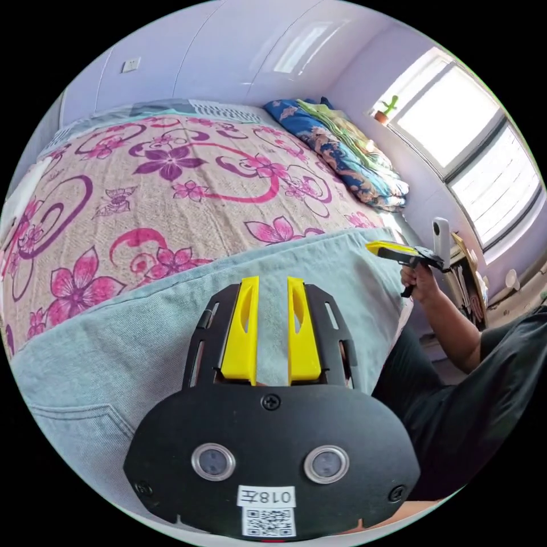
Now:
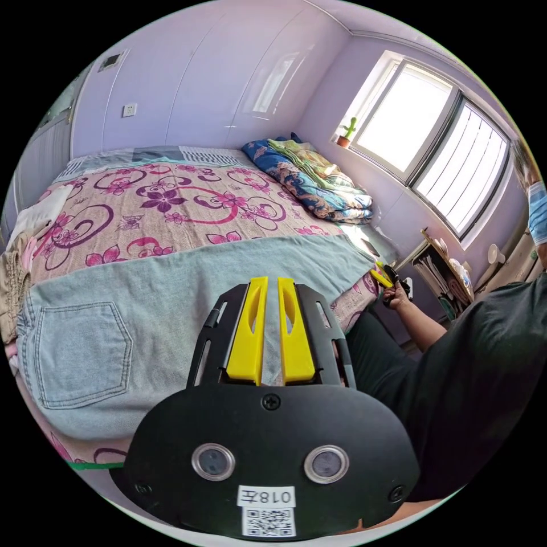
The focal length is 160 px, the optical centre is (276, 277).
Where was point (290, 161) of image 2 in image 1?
[327, 128]
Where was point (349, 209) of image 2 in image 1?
[391, 197]
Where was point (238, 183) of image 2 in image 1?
[269, 144]
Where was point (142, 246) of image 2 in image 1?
[135, 247]
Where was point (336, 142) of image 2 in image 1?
[373, 116]
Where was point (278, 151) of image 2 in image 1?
[310, 114]
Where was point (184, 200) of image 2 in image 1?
[202, 161]
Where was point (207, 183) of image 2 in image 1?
[230, 141]
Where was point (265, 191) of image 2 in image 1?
[302, 159]
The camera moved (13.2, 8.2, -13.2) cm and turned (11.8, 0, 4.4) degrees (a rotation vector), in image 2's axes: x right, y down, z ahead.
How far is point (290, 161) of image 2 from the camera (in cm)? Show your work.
Same point in image 1: (327, 128)
Lens distortion: too large to triangulate
Depth ≈ 95.2 cm
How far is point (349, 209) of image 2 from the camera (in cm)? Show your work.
Same point in image 1: (391, 197)
Lens distortion: too large to triangulate
Depth ≈ 85.6 cm
